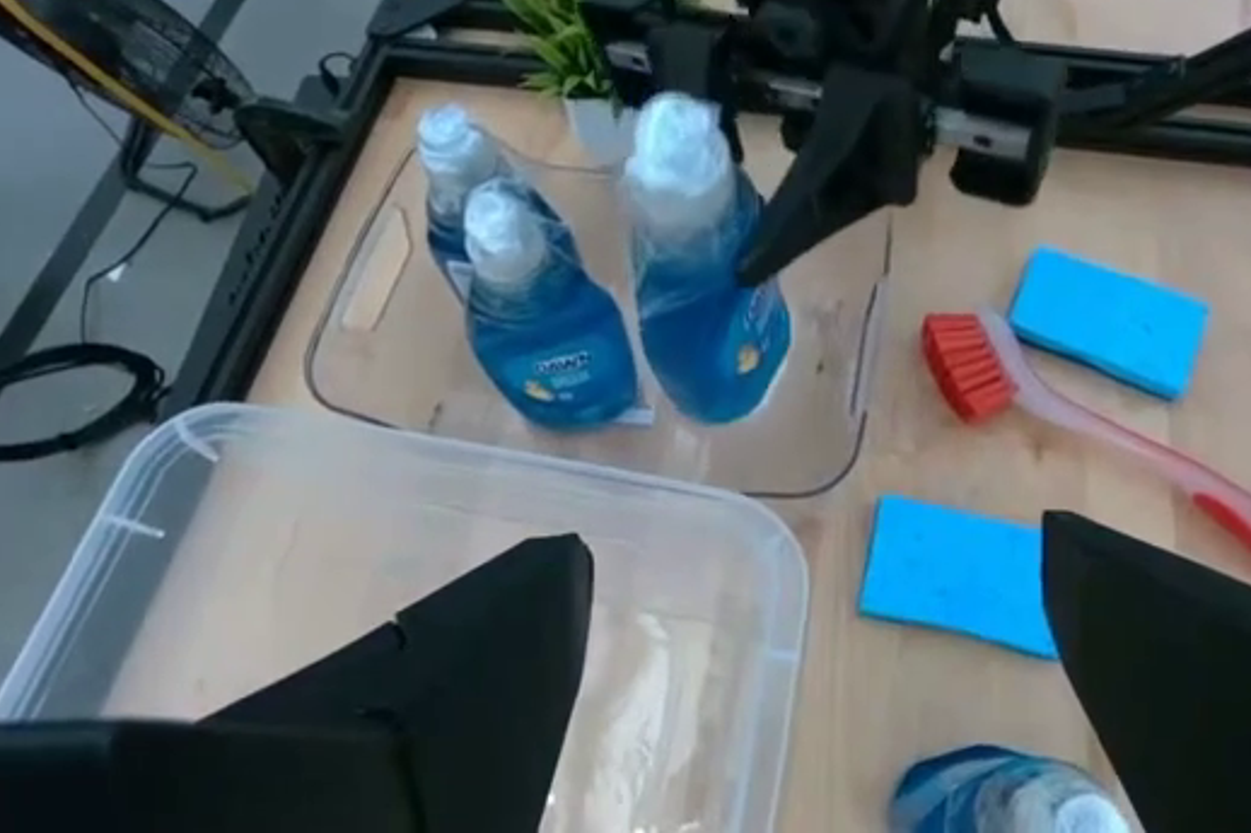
<question>A rangefinder aimed at the sponge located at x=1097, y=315 accidentally measured the blue bottle located at x=984, y=788 instead. Is the resulting reading for the sponge too high or too low?</question>
<answer>too low</answer>
<question>Compared with the sponge, does the blue bottle located at x=984, y=788 have more room between it and the photo's bottom edge?</question>
<answer>no</answer>
<question>If you convert top-origin pixel y to y-up coordinates using y' = height - y, which has the smaller y', the blue bottle located at x=984, y=788 or the sponge?</question>
<answer>the blue bottle</answer>
<question>Does reaching the blue bottle located at x=984, y=788 with the camera take a longer move than reaching the sponge?</question>
<answer>no</answer>
